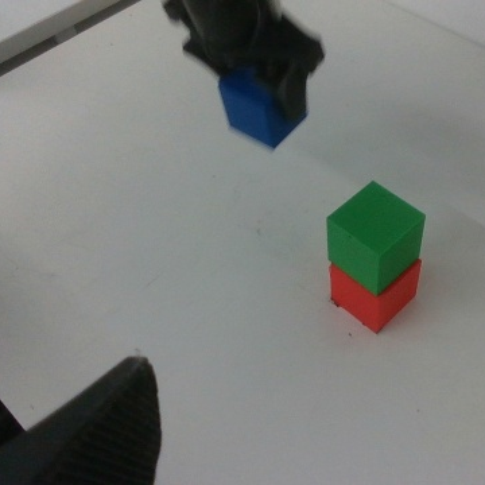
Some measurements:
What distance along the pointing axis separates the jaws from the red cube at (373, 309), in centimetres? Close to 32 centimetres.
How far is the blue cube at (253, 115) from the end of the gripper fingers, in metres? I'd put it at 0.38 metres.
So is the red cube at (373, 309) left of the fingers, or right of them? Right!
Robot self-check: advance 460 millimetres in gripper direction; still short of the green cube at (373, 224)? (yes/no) No
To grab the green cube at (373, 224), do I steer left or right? I'd say right.
